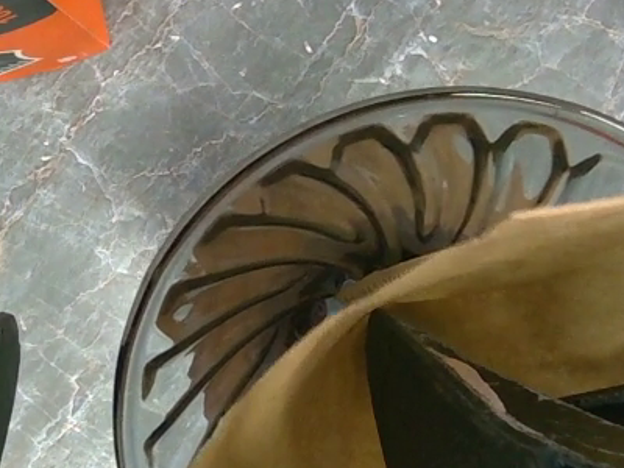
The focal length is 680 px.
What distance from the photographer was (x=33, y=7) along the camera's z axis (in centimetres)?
18.7

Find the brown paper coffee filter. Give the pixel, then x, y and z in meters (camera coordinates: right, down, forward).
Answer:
(524, 287), at (0.038, 0.010, 0.132)

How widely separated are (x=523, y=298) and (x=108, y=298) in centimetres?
21.8

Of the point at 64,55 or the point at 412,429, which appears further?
the point at 64,55

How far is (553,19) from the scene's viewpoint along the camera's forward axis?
0.311 meters

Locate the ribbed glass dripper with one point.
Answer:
[337, 194]

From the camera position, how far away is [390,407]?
134 millimetres

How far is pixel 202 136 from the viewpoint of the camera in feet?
0.985

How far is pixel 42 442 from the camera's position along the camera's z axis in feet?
1.013

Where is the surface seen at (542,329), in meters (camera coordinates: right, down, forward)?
(0.042, 0.018, 0.134)

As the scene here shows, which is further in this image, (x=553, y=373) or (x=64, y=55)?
(x=64, y=55)

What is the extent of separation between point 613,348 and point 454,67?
0.203 m

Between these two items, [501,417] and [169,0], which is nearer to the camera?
[501,417]

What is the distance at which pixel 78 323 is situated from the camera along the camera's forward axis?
304 millimetres

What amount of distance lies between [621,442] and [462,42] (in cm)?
24.8

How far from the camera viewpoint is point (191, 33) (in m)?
0.294

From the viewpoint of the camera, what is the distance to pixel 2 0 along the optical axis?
0.559ft

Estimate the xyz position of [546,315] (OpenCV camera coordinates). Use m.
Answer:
(0.042, 0.015, 0.133)
